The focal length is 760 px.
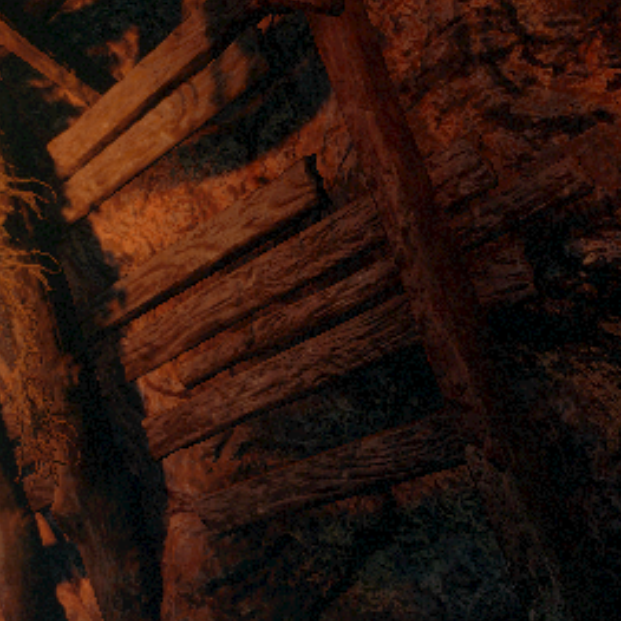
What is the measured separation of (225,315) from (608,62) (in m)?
2.28

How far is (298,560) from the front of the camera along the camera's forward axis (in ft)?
14.0

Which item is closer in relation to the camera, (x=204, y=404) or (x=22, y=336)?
(x=204, y=404)

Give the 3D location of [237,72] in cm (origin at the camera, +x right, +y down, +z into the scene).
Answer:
(-33, -118, 384)

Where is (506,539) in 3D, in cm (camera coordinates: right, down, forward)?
(75, 86, 278)

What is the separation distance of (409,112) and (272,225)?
0.87 metres

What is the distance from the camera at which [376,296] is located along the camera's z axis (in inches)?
136

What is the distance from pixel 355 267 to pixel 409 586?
5.64 ft

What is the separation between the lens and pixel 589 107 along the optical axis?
117 inches

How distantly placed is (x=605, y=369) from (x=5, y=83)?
4098 mm

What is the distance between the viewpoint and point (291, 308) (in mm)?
3802

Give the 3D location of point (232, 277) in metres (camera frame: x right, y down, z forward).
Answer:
(-0.37, -0.17, 4.04)

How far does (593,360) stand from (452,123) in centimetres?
122

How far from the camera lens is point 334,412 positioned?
4183 millimetres

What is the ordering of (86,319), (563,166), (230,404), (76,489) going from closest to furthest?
1. (563,166)
2. (230,404)
3. (76,489)
4. (86,319)

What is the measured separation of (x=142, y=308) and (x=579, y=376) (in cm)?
253

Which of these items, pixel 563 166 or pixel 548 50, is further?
pixel 548 50

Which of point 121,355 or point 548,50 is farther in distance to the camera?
point 121,355

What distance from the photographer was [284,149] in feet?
13.8

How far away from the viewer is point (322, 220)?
3.60 m

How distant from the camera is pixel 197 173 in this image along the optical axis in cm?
457

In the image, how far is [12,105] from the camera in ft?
16.8

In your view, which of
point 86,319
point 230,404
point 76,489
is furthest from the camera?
point 86,319
